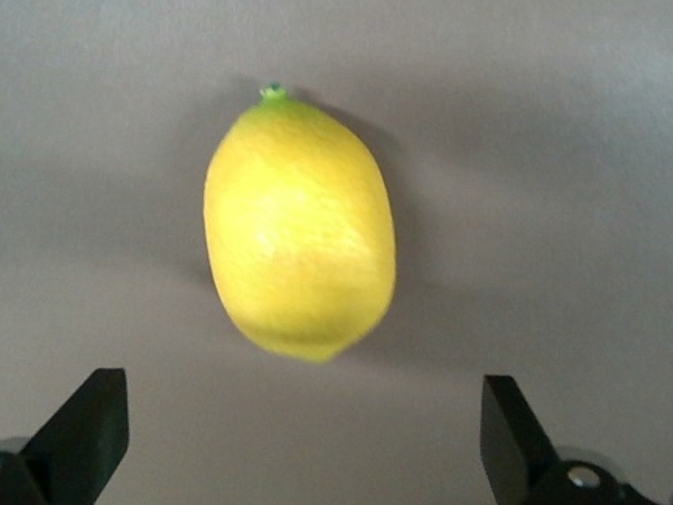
Question: gripper cam: up or down to line up with the lemon?
Answer: up

Question: Q: lateral offset of the lemon from the end effector's fingertips. Measure in cm.
Answer: 0.3 cm to the left

Question: how much further does the gripper need to advance to be level with the lemon
Measure in cm.
Answer: 1.6 cm

